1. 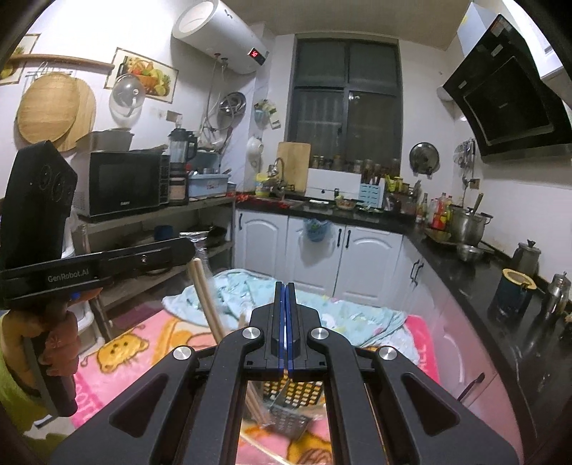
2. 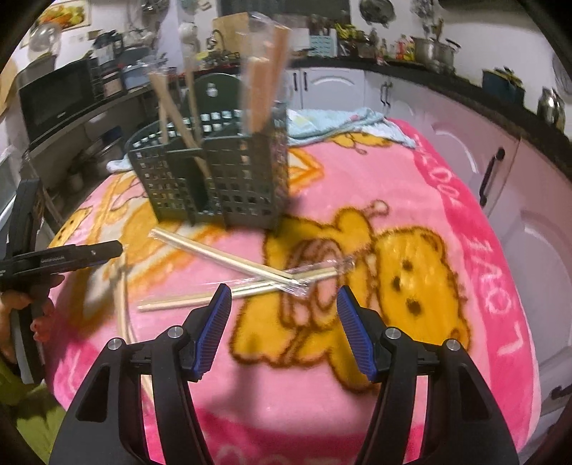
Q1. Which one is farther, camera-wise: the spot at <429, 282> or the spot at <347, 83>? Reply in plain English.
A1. The spot at <347, 83> is further away.

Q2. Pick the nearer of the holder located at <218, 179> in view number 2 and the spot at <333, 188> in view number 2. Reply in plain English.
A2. The holder located at <218, 179> in view number 2 sits closer.

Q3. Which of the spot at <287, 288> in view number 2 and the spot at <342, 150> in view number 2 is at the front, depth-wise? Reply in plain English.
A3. The spot at <287, 288> in view number 2 is in front.

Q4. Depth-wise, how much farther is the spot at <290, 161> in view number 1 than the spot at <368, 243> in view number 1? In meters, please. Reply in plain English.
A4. Around 0.565 m, I think.

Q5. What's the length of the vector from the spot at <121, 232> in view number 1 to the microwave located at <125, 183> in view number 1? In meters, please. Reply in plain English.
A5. approx 0.495 m

